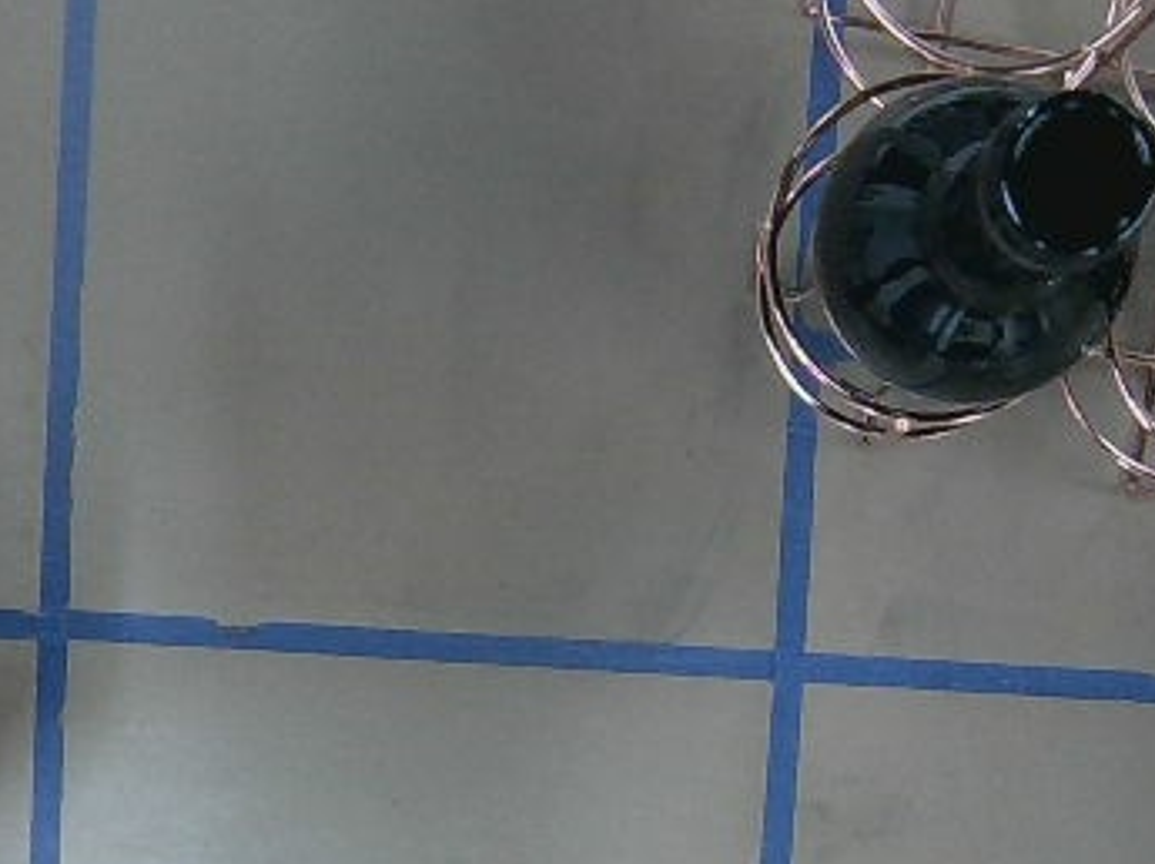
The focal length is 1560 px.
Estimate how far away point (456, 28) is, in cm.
50.3
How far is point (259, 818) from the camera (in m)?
0.521
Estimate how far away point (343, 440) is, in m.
0.512
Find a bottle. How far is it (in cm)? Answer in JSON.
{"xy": [982, 209], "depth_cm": 26.3}
